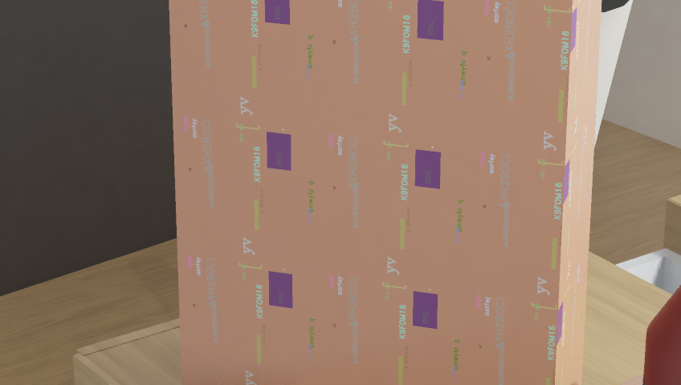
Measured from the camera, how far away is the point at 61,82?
412.9 cm

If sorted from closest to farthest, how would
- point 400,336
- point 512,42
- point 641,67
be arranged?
point 512,42 < point 400,336 < point 641,67

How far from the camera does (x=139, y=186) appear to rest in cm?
434.1

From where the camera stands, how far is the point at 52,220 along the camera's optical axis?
166.16 inches

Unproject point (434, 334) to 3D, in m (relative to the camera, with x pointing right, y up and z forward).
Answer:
(0.039, -0.059, 0.866)

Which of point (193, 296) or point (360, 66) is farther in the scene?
point (193, 296)

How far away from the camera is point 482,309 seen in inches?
33.65

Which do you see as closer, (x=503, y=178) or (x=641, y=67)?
(x=503, y=178)

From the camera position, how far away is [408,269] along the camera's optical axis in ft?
2.815

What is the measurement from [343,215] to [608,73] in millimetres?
527

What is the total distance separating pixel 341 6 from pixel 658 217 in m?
3.793

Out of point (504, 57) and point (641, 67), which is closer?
point (504, 57)

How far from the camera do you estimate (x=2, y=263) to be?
417.0 centimetres

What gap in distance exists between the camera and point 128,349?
0.967 m

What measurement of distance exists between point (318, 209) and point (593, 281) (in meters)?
0.223

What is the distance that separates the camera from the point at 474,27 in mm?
809

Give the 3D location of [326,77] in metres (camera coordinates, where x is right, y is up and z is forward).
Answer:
(-0.006, 0.046, 0.836)

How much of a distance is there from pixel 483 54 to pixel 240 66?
102mm

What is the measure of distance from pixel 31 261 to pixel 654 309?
10.842ft

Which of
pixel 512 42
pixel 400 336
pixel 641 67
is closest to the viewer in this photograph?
pixel 512 42

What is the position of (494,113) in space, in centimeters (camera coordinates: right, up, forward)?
(6.0, 3.1, 82.0)

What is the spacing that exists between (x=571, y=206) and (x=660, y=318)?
0.410 feet

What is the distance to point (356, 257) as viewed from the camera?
0.863 m
